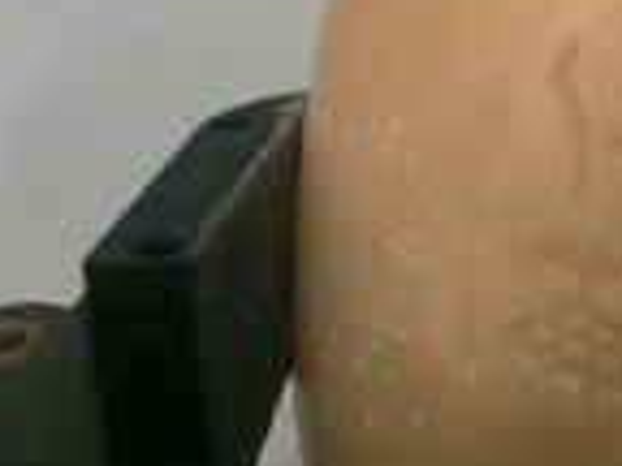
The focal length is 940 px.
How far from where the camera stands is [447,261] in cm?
8.2

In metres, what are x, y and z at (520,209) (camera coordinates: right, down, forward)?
(0.018, -0.002, 0.079)

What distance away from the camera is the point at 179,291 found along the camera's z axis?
0.08m

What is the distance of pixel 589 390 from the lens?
7.7 centimetres

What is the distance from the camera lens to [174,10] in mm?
194

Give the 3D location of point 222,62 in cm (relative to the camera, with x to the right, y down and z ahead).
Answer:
(-1.6, -3.3, 19.1)

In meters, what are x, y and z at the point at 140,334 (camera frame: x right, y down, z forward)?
(-0.013, 0.008, 0.079)

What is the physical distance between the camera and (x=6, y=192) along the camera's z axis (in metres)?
0.20

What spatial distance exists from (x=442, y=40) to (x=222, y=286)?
2.9 centimetres

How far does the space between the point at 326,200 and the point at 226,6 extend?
109mm

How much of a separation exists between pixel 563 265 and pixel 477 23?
0.078 ft

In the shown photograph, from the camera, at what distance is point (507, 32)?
0.08m

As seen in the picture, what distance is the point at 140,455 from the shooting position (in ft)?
0.27

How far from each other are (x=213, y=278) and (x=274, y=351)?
0.02 meters

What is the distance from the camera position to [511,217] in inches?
3.13

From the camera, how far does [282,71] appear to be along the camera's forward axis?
0.618 ft
